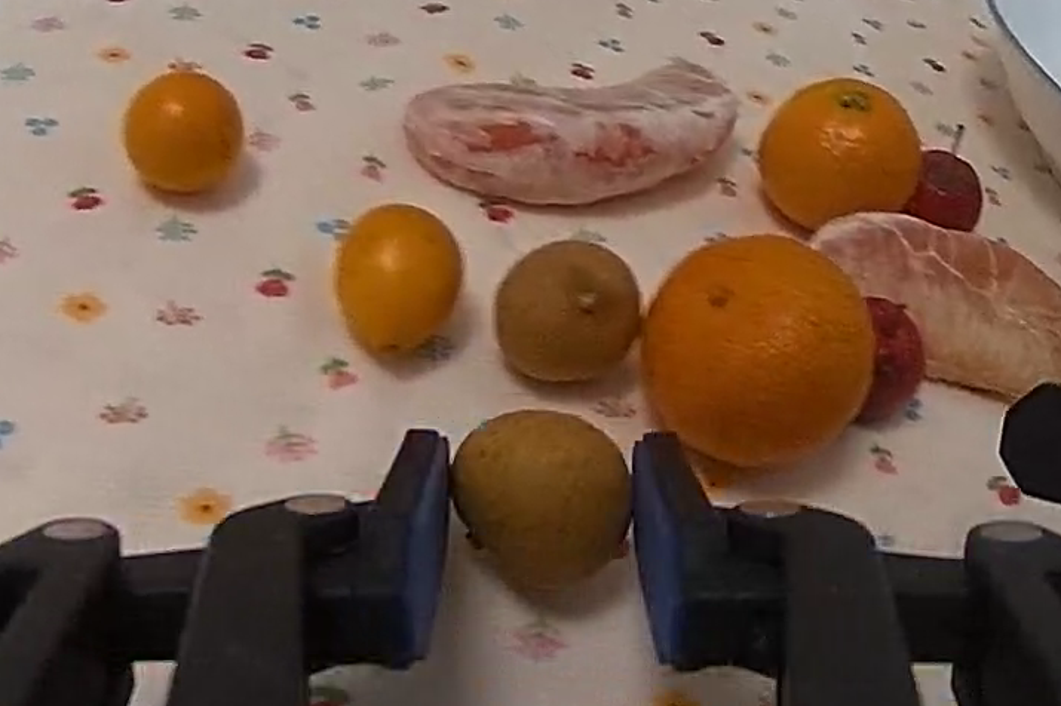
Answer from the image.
If the brown-green kiwi-like fruit near (537,481) is nudged a bit to the right in the camera view, does the horizontal gap between it and the peeled pomelo segment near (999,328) shrink?
=> yes
Would you be wrong to say the peeled pomelo segment is in neither the centre nor the left of the picture?
=> no
